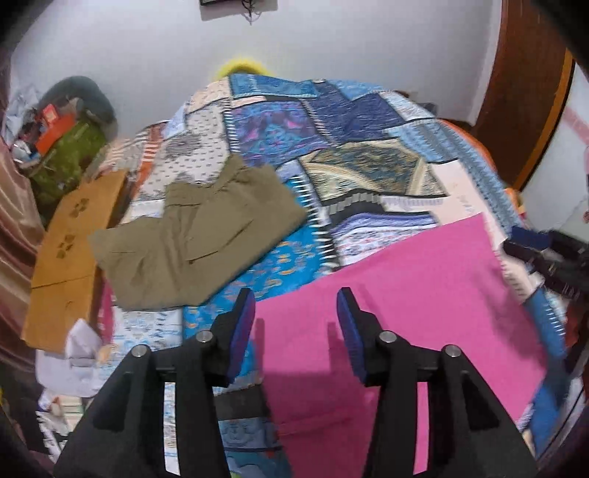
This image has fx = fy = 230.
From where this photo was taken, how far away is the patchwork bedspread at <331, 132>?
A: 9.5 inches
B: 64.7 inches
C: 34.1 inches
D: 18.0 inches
D
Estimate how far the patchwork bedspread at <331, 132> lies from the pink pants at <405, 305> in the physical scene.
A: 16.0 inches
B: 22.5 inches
A
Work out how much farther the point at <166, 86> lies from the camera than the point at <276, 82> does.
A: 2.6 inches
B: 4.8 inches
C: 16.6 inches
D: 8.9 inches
C
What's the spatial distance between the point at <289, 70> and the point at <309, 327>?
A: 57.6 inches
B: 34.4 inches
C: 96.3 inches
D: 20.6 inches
A
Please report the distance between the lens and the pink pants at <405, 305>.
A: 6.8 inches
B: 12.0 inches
A
